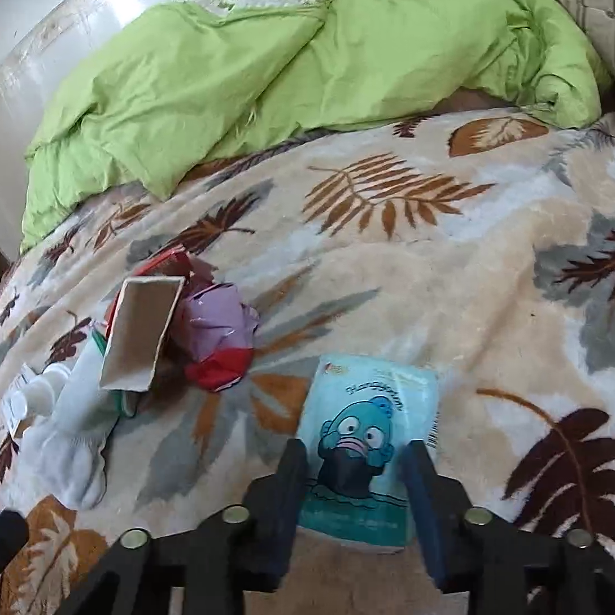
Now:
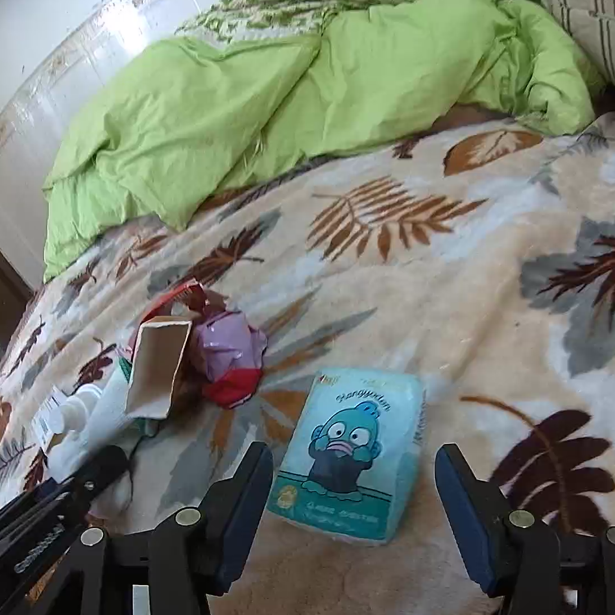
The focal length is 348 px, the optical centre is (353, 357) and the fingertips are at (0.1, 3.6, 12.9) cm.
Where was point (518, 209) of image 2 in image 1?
[531, 196]
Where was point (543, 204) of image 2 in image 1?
[556, 193]
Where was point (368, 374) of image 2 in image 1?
[380, 364]
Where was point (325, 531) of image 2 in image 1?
[334, 537]
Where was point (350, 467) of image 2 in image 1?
[362, 470]
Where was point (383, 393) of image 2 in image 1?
[397, 389]
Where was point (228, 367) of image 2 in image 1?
[216, 346]
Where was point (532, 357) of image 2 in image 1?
[549, 350]
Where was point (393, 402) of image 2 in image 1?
[408, 401]
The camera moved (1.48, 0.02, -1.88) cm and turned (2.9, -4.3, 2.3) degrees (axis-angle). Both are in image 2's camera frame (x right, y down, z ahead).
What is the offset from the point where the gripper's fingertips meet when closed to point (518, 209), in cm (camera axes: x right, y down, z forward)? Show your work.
Match in image 1: (531, 196)
Lens distortion: too large to triangulate
Depth by eye: about 21.1 cm
Right of the camera: about 11.7 cm
Down from the camera: about -10.5 cm
Offset = (right, down, depth) - fingertips = (11.7, -10.5, 21.1) - (0.1, 3.6, 12.9) = (11.6, -14.1, 8.2) cm
Is that point where the fingertips would close? no
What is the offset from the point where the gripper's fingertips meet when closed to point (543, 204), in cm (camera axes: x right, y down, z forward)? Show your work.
Match in image 1: (556, 193)
Lens distortion: too large to triangulate
Depth by eye: about 20.9 cm
Right of the camera: about 14.0 cm
Down from the camera: about -11.3 cm
Offset = (right, down, depth) - fingertips = (14.0, -11.3, 20.9) - (0.1, 3.6, 12.9) = (13.9, -14.9, 8.0) cm
Is that point where the fingertips would close? no
